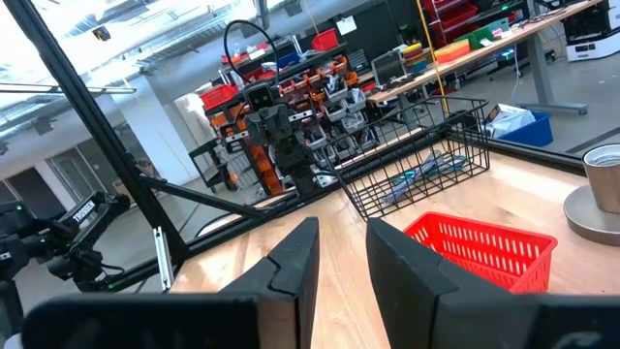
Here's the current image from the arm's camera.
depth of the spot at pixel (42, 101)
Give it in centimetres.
About 419.9 centimetres.
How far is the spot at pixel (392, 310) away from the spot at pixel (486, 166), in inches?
About 22.4 inches.
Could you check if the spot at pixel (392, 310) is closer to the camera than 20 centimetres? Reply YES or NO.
YES.
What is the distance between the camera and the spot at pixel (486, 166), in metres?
About 0.565 metres.
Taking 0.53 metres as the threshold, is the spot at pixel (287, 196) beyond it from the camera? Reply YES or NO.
YES.
